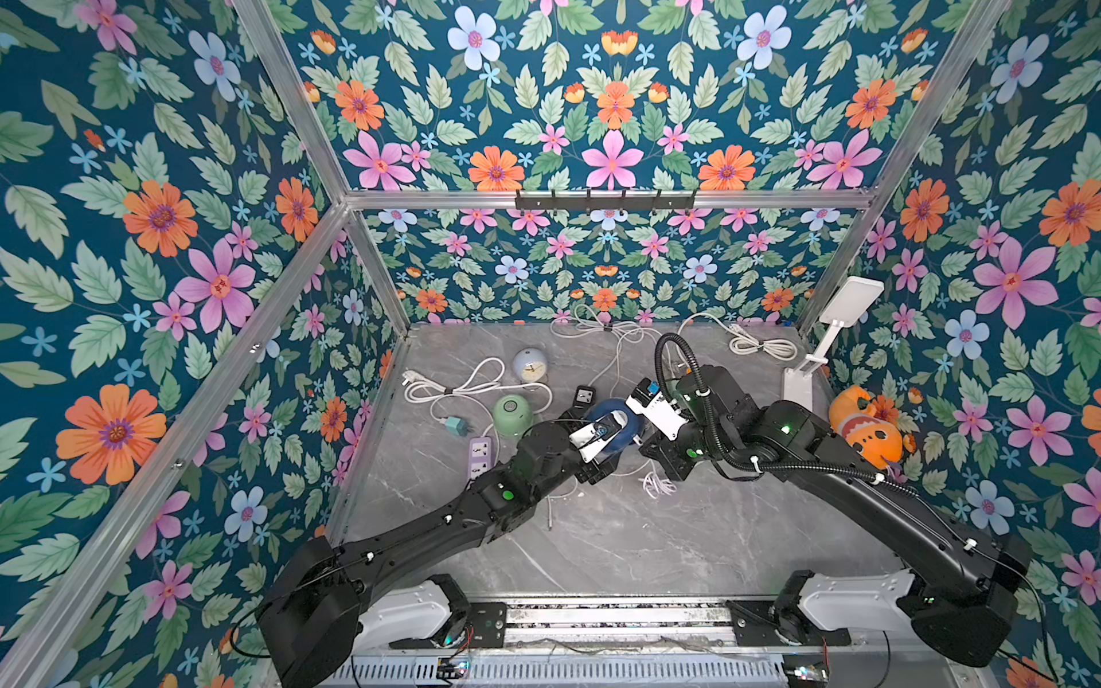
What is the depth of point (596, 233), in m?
1.039
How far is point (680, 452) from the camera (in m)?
0.603
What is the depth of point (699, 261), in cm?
110.6
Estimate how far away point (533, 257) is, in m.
1.093
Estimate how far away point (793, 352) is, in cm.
111.4
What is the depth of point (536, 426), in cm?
60.4
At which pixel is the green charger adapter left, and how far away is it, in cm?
(457, 426), 97.6 cm
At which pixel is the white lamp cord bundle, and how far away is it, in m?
(745, 343), 1.173 m
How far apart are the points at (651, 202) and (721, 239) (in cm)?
23.4
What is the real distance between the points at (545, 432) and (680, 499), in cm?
44.5
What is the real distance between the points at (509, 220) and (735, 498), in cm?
81.7
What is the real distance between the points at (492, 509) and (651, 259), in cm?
77.7
